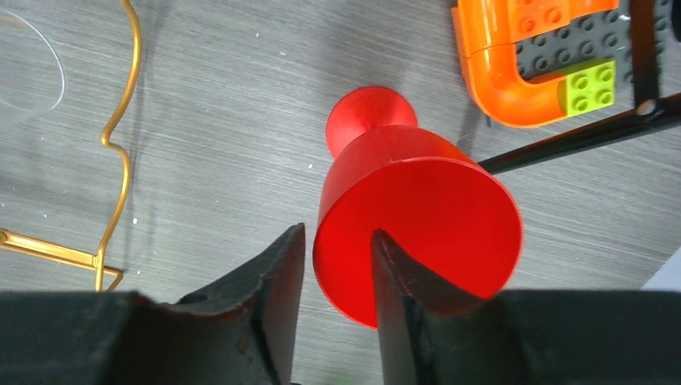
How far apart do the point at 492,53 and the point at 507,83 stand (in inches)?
0.97

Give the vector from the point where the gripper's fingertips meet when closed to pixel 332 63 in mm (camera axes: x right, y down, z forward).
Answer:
(-5, -115, 111)

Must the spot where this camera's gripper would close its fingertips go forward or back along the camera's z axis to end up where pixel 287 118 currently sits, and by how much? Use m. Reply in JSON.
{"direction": "forward", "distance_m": 0.130}

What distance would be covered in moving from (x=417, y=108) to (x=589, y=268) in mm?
258

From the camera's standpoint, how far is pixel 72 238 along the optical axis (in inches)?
12.93

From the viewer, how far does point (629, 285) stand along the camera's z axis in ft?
1.213

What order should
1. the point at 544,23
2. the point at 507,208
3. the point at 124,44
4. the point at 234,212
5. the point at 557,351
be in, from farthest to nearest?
the point at 234,212, the point at 124,44, the point at 544,23, the point at 507,208, the point at 557,351

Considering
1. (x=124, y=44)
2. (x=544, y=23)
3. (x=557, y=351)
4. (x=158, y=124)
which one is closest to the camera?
(x=557, y=351)

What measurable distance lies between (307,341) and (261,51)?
0.311m

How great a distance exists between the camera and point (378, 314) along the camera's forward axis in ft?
0.382

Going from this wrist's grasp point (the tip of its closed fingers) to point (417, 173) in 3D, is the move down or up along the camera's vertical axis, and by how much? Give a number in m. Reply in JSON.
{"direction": "up", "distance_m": 0.024}

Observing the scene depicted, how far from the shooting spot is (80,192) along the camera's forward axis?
306 millimetres

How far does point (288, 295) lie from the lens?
0.109 m

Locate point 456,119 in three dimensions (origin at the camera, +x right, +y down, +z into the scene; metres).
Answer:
(0.093, -0.061, 0.282)

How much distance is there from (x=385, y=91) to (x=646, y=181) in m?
0.257

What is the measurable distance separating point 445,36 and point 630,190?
0.750 ft

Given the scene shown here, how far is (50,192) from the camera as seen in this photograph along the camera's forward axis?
0.306 meters

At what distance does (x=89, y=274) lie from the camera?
34.9 centimetres

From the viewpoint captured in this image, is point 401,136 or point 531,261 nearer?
point 401,136

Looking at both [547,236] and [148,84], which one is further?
[547,236]

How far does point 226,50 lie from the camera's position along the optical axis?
0.836 ft

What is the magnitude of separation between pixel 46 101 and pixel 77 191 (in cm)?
7.9

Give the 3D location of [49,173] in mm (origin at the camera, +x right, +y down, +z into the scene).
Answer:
(-254, -17, 298)

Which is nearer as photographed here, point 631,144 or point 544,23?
point 544,23

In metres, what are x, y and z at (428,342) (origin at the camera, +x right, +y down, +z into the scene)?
(0.013, 0.023, 0.054)

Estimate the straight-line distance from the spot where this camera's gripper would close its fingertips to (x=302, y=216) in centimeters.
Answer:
17.6

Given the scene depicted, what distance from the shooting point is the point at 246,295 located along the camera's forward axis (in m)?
0.074
